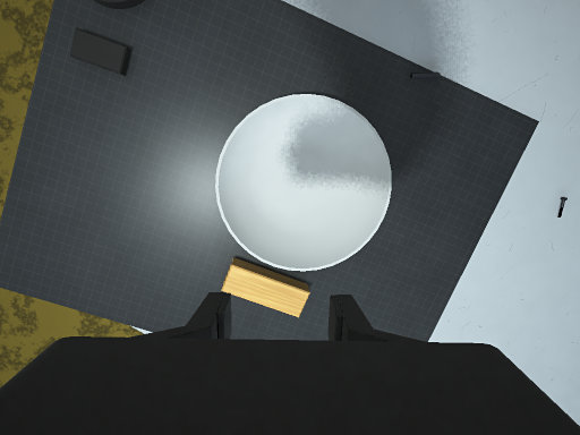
**Question:** left or right for the bowl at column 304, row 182
Tell me briefly.
**Answer:** The bowl? right.

**Question:** left or right for the block at column 100, row 52
Tell me briefly.
**Answer:** The block at column 100, row 52? left.

**Question:** left or right for the block at column 265, row 287
Tell me briefly.
**Answer:** The block at column 265, row 287? left.

**Question:** left or right for the spot at pixel column 163, row 283
Tell me briefly.
**Answer:** The spot at pixel column 163, row 283? left.

